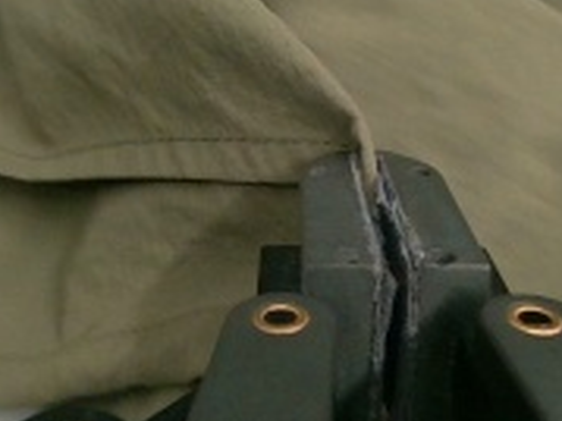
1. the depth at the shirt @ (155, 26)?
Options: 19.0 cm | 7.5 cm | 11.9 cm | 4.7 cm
11.9 cm
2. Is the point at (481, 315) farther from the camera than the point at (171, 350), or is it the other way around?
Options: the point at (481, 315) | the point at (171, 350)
the point at (171, 350)
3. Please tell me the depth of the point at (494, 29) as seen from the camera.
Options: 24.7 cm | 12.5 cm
12.5 cm
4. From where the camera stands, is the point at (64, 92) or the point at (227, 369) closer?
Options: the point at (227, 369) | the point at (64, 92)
the point at (227, 369)
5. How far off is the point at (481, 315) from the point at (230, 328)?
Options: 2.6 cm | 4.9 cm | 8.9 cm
2.6 cm
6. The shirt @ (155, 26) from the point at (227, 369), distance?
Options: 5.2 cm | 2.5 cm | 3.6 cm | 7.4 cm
7.4 cm
